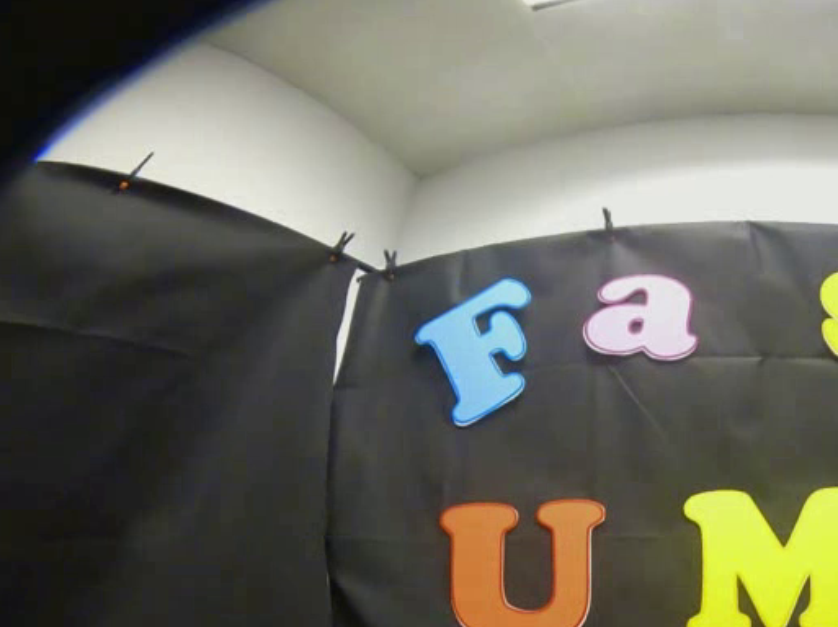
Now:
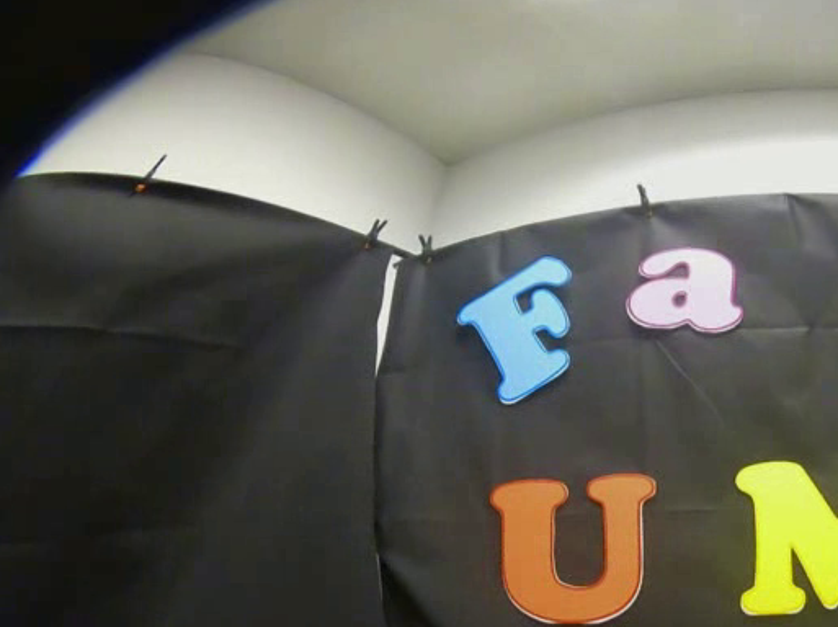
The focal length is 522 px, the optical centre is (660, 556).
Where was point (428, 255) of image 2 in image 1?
[391, 271]
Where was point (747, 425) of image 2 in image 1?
[696, 453]
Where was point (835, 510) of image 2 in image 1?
[781, 538]
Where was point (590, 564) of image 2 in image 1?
[539, 588]
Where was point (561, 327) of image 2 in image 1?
[517, 350]
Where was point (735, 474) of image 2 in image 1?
[684, 502]
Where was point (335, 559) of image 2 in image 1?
[287, 576]
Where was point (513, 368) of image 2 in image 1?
[468, 390]
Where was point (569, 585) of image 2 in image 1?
[517, 608]
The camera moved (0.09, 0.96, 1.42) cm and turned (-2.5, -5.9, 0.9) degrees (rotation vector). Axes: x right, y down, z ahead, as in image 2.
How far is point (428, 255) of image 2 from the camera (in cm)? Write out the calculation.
In image 1: (391, 271)
Lens distortion: too large to triangulate
Estimated depth ≈ 101.8 cm
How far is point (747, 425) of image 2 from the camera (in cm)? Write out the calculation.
In image 1: (696, 453)
Lens distortion: too large to triangulate
Estimated depth ≈ 87.3 cm
